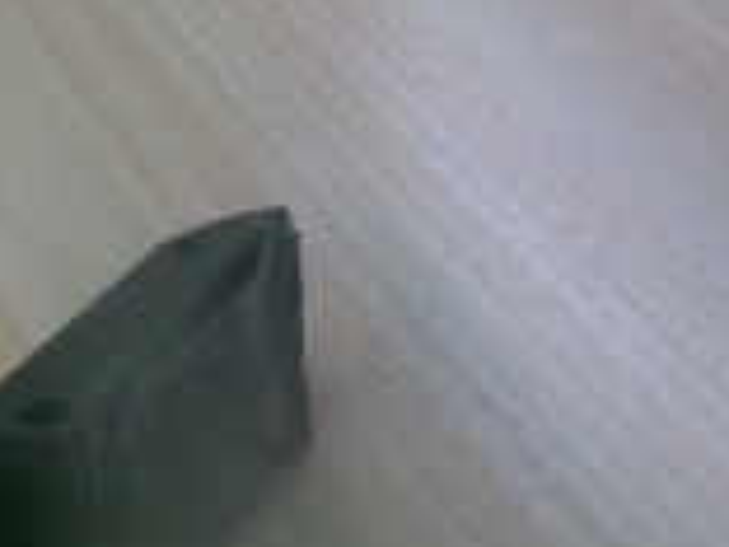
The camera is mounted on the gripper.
Let me know the depth of the spot at (292, 273).
A. 1.8 inches
B. 3.7 inches
=> B
What's the length of the vector from the spot at (563, 226) to the spot at (156, 63)?
A. 1.0 inches
B. 2.2 inches
C. 0.5 inches
=> B
Work out how far the spot at (408, 544) is from the camera's viewpoint.
A. 2.8 inches
B. 4.0 inches
C. 1.9 inches
=> B
how far away is the spot at (128, 254) from the camera in this shot
A. 7.8 inches
B. 4.8 inches
=> B
